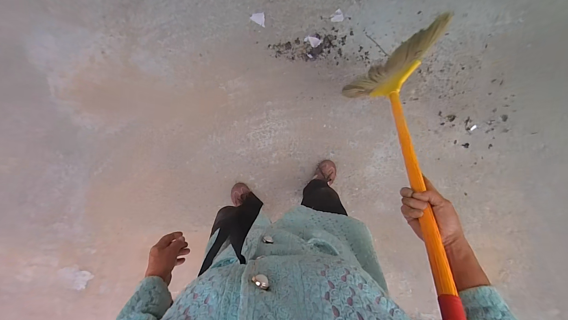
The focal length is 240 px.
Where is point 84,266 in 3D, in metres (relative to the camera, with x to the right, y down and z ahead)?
(-0.965, 0.513, 1.176)

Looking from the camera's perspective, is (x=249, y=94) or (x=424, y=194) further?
(x=249, y=94)

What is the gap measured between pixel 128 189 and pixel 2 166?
60.9 cm

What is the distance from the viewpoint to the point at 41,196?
1.105 m

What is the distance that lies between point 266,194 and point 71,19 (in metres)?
1.121

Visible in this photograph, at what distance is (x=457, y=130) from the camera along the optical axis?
1.153 metres

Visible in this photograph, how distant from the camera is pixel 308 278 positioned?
0.223 meters

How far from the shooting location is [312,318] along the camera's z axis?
18.0 centimetres

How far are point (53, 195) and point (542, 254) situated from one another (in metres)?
2.363

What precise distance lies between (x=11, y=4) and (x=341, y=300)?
5.244ft

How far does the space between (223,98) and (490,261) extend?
5.024ft

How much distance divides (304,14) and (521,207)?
1.397 m

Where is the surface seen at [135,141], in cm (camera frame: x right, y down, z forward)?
(-68.1, -8.5, 111.9)

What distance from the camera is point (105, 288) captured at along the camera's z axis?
119.6 centimetres

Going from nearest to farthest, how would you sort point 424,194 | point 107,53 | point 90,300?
point 424,194
point 107,53
point 90,300

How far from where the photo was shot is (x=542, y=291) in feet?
4.160

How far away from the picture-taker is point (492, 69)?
1.121 m

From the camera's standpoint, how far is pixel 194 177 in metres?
1.158

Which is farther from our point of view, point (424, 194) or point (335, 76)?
point (335, 76)

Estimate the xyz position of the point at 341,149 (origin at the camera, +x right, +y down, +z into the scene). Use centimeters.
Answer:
(27.1, -5.1, 114.8)

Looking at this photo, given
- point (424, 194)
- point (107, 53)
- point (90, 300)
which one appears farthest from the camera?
point (90, 300)

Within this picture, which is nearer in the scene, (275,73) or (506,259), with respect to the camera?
(275,73)

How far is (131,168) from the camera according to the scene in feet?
3.703
